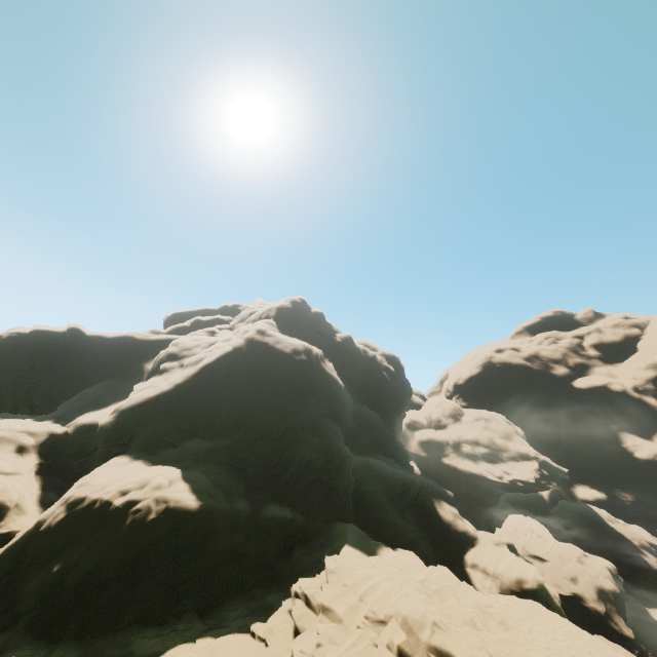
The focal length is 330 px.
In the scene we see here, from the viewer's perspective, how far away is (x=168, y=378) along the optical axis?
3462 centimetres

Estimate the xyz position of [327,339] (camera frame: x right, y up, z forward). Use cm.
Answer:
(-9, -179, 5466)

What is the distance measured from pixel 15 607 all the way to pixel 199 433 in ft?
52.7

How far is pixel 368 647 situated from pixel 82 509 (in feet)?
58.4

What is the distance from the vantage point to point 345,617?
49.9ft

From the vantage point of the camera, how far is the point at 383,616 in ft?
48.7

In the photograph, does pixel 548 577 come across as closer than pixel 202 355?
No

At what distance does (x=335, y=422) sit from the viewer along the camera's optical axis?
41156 mm

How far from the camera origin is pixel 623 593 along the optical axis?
41.7 m

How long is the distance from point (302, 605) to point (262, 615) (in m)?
4.28

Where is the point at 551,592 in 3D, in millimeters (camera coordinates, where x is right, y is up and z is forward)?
(19626, -23235, 28875)

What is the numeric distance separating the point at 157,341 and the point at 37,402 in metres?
15.0

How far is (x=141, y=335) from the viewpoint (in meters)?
44.2

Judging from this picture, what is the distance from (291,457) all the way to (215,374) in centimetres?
1180

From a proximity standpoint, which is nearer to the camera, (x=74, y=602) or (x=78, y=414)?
(x=74, y=602)

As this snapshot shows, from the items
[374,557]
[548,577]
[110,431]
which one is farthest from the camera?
[548,577]

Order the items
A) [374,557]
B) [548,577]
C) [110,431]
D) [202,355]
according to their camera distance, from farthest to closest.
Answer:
[548,577] → [202,355] → [110,431] → [374,557]

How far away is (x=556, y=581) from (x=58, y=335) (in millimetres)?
71298

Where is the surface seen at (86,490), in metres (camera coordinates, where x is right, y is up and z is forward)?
(-15.44, -10.33, 20.98)

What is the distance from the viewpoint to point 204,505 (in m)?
22.0

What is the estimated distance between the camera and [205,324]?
2099 inches

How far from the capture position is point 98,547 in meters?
18.0

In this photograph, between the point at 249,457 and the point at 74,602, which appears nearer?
the point at 74,602
